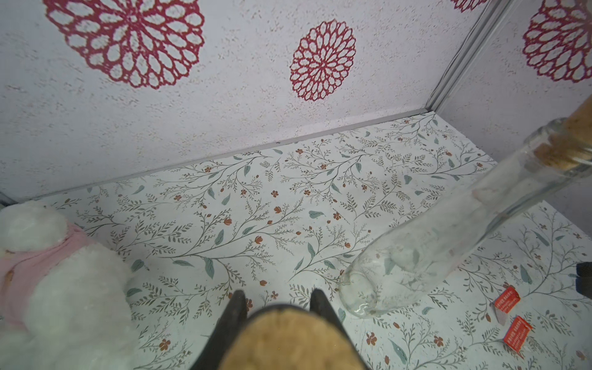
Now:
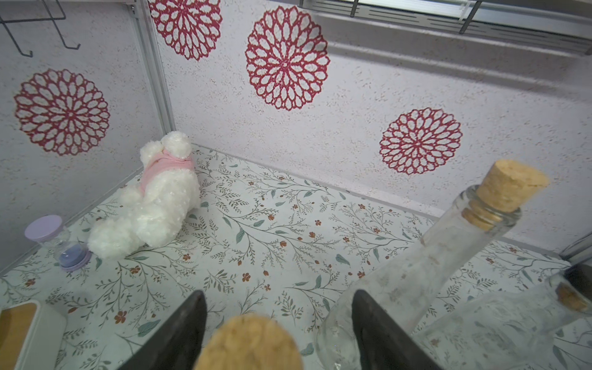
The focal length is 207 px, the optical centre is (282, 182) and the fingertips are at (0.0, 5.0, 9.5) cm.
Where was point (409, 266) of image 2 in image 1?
[460, 216]
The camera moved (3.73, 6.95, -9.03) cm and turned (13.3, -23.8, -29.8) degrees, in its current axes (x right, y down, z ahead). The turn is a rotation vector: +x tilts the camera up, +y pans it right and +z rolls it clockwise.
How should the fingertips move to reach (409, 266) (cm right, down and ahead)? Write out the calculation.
Match in image 1: (460, 216)
Lens distortion: small
Without the rotation = (460, 216) rotated by (-13.3, 23.8, 29.8) degrees = (664, 528)
Disparity in y = 528 - 266 = 262 px
Pixels from centre = 528 - 182 = 346 px
Depth = (focal length · move down - pixels from centre · move ahead) / disparity = (207 · 6.95 - 346 · (-9.03)) / 262 = (1438.65 - (-3124.38)) / 262 = 4563.03 / 262 = 17.4 cm
Right of the camera ≈ 10.8 cm
Down from the camera ≈ 6.6 cm
From the fingertips = (right, down, depth) - fingertips = (10.8, 6.6, 17.4) - (0.0, 5.0, 9.5) = (10.8, 1.6, 7.9) cm
Between the fingers? no
